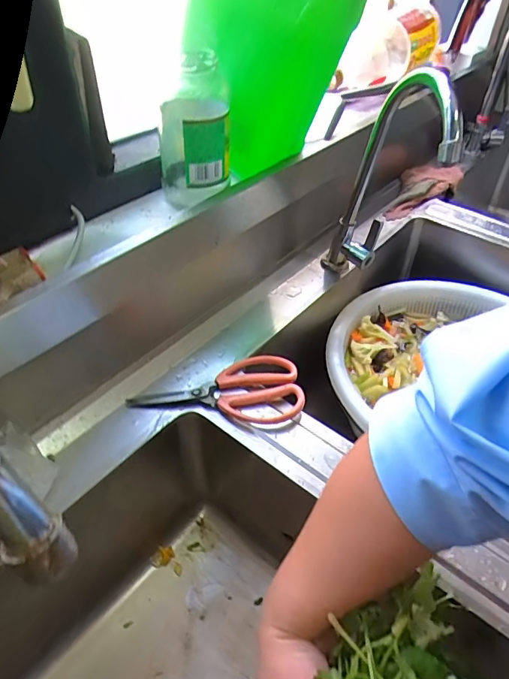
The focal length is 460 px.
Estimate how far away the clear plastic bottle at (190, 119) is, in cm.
55.9
